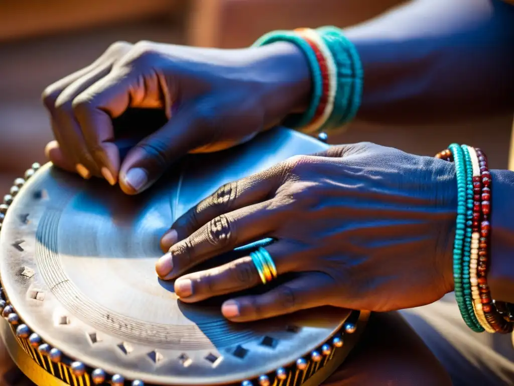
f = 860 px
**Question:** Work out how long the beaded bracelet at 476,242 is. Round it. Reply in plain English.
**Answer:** The longest side of the beaded bracelet at 476,242 is approximately 8 centimetres.

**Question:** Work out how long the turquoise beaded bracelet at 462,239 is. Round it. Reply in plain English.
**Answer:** The longest side of the turquoise beaded bracelet at 462,239 is approximately 8 centimetres.

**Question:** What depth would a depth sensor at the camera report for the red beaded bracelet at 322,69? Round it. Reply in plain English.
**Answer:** Measured from the camera, the red beaded bracelet at 322,69 is 46 centimetres away.

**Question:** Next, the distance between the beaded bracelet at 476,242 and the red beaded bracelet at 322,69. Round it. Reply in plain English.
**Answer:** distance from the beaded bracelet at 476,242 to the red beaded bracelet at 322,69 is roughly 15 centimetres

